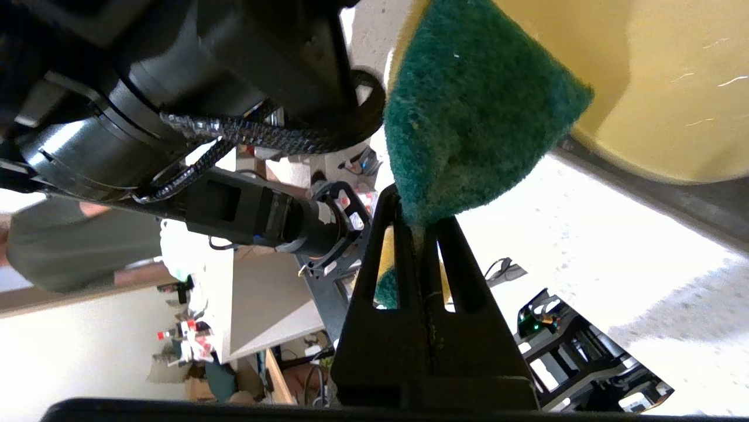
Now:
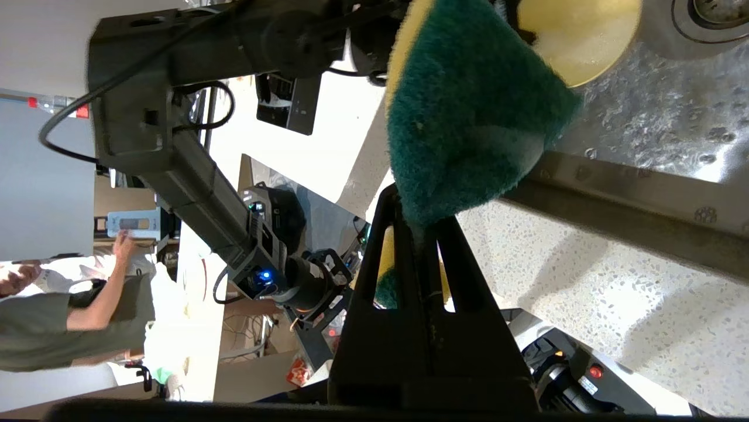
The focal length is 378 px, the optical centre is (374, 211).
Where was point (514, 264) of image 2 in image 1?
[612, 280]
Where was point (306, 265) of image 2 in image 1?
[313, 208]
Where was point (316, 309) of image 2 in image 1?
[327, 258]
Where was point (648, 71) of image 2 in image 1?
out of view
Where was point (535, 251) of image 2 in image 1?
[656, 273]
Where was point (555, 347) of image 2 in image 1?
hidden
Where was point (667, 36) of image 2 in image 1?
out of view
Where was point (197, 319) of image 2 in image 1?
hidden
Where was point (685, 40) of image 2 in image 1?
out of view
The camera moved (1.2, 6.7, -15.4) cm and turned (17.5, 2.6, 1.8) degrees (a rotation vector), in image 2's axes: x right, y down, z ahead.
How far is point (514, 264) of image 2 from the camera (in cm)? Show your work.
Same point in image 1: (612, 280)
Lens distortion: small
With the camera's turn undone = (612, 280) rotated by (-17.5, -2.6, -1.8) degrees = (616, 398)
Shift in y = 398 − 264 = 134 px
Pixels from centre = 398 − 211 = 187 px
Depth = (focal length × move down − pixels from centre × move ahead) / shift = (378 × 6.7 − 187 × (-15.4)) / 134 = (2532.6 − (-2879.8)) / 134 = 5412.4 / 134 = 40.4 cm
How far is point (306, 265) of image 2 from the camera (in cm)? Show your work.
Same point in image 1: (313, 208)
Lens distortion: small
With the camera's turn undone = (313, 208) rotated by (-17.5, -2.6, -1.8) degrees = (294, 330)
Shift in y = 330 − 265 = 65 px
Pixels from centre = 330 − 211 = 119 px
Depth = (focal length × move down − pixels from centre × move ahead) / shift = (378 × 6.7 − 119 × (-15.4)) / 65 = (2532.6 − (-1832.6)) / 65 = 4365.2 / 65 = 67.2 cm
